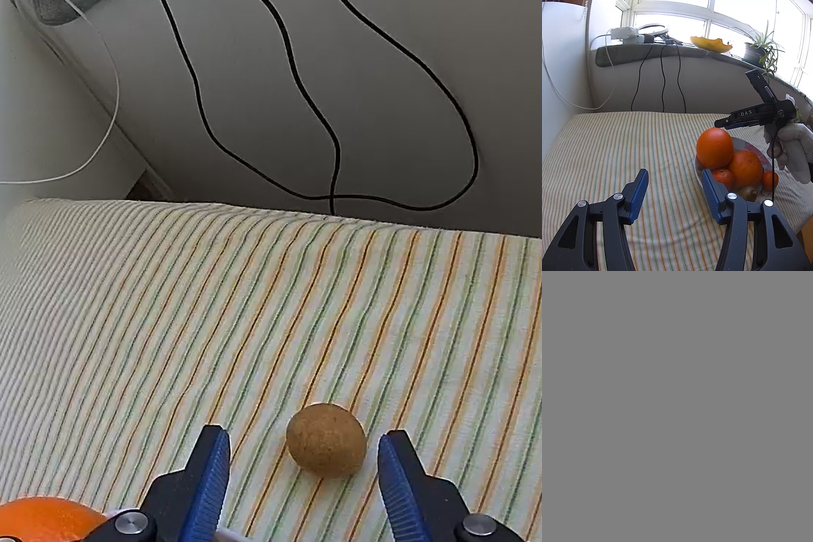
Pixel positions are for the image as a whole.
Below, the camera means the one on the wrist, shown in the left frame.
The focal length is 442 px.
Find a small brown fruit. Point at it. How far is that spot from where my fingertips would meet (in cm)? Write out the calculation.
Where the fingertips would meet: pixel (299, 449), depth ~ 12.9 cm
Small brown fruit: pixel (326, 450), depth ~ 14.3 cm
Forward = object depth - fingertip depth = 14.3 - 12.9 = 1.4 cm
Right of the fingertips ~ 0.9 cm
Down from the fingertips ~ 0.4 cm
Distance = sqrt(forward**2 + right**2 + down**2) = sqrt(1.4**2 + 0.9**2 + 0.4**2) = 1.7 cm
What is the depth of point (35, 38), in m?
0.351
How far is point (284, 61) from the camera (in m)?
0.281
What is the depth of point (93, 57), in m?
0.355
